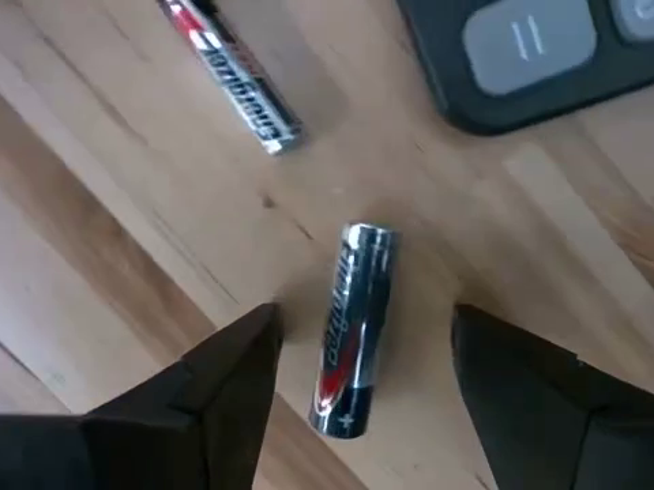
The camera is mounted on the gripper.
Give me the depth of the spot at (537, 181).
Answer:
10.1 cm
Give me the depth of the spot at (635, 234).
Answer:
10.3 cm
Give me the depth of the spot at (485, 385).
Answer:
8.7 cm
Give me the depth of the spot at (278, 200).
Answer:
10.2 cm
Give me the depth of the spot at (228, 79).
Answer:
9.2 cm
